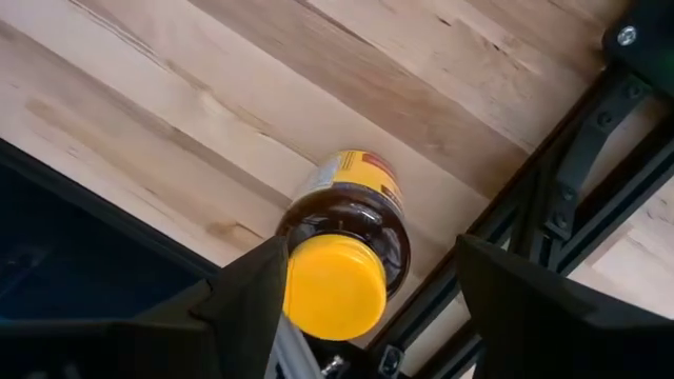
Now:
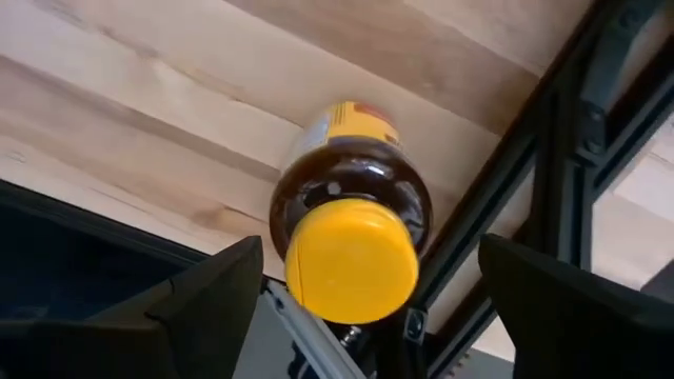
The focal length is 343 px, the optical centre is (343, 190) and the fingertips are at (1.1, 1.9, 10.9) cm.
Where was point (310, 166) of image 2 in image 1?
[314, 203]
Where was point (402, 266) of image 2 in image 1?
[375, 297]
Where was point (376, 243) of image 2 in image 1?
[356, 275]
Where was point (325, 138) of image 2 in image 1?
[331, 182]
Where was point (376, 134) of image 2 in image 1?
[374, 185]
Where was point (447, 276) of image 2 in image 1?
[428, 318]
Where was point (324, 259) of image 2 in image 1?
[312, 280]
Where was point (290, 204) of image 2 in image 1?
[292, 231]
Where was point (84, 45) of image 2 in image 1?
[150, 73]
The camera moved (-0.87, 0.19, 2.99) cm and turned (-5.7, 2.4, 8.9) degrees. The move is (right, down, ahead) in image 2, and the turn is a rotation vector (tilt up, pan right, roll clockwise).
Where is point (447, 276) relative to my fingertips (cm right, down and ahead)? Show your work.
Match in image 1: (428, 318)
Lens distortion: small
With the camera's turn undone = (428, 318) rotated by (5.7, -2.4, -8.9) degrees = (426, 267)
Shift in x = 426 - 447 = -21 px
Pixels from centre = 426 - 343 = 83 px
Depth = (focal length * move right - pixels from centre * move ahead) / shift = (343 * (-0.87) - 83 * 2.99) / (-21) = (-298.41 - 248.17) / (-21) = -546.58 / (-21) = 26.0 cm
Right of the camera = (x - centre x) * depth / focal length = (447 - 343) * 26.0 / 343 = 7.9 cm
Down from the camera = (y - centre y) * depth / focal length = (276 - 190) * 26.0 / 343 = 6.5 cm
From the fingertips = (right, down, depth) - fingertips = (7.9, 6.5, 26.0) - (1.1, 1.9, 10.9) = (6.8, 4.6, 15.1) cm
Between the fingers? no
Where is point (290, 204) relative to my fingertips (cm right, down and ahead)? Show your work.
Match in image 1: (292, 231)
Lens distortion: small
With the camera's turn undone = (292, 231) rotated by (5.7, -2.4, -8.9) degrees = (282, 205)
Shift in x = 282 - 290 = -8 px, too small to triangulate
Depth by eye ~ 14.0 cm
Right of the camera = (x - centre x) * depth / focal length = (290 - 343) * 14.0 / 343 = -2.2 cm
Down from the camera = (y - centre y) * depth / focal length = (204 - 190) * 14.0 / 343 = 0.6 cm
From the fingertips = (right, down, depth) - fingertips = (-2.2, 0.6, 14.0) - (1.1, 1.9, 10.9) = (-3.3, -1.3, 3.1) cm
Between the fingers? no
